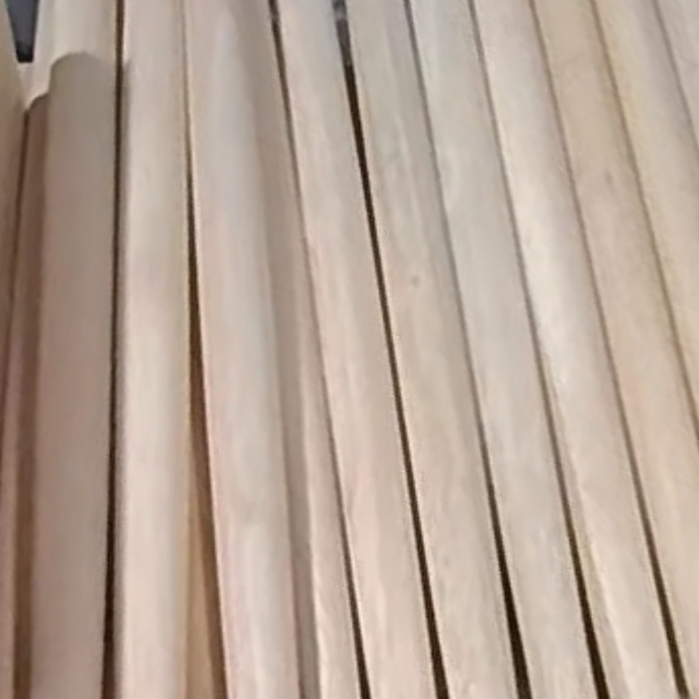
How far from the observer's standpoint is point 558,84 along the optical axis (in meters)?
0.520

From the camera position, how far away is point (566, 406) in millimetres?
451

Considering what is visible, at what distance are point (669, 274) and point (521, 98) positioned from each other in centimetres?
9.1

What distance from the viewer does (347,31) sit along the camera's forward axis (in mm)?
526

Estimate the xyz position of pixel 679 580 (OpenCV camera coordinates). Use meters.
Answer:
(0.104, 0.073, 0.426)

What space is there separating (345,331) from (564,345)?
0.076 metres

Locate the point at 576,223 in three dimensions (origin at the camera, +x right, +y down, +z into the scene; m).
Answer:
(0.082, -0.045, 0.487)

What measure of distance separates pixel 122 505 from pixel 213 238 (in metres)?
0.107

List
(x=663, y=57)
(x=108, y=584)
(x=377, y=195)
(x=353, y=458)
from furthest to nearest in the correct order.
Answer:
(x=663, y=57), (x=377, y=195), (x=353, y=458), (x=108, y=584)

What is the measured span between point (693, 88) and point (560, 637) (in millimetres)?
231

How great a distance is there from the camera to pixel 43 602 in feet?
1.279

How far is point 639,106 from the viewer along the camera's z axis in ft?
1.699

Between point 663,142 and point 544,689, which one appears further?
point 663,142

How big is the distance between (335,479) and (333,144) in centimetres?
13.8

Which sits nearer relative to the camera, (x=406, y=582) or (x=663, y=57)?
(x=406, y=582)

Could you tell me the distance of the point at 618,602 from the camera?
0.421m

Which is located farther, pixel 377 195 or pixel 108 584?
pixel 377 195

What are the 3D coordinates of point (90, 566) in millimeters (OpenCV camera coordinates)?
(-79, 66, 393)

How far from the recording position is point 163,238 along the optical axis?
45.3cm

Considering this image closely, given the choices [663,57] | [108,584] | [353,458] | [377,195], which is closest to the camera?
[108,584]

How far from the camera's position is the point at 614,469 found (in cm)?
44.3

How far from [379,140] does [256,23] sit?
70 mm

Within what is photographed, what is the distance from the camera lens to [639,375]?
46.1cm
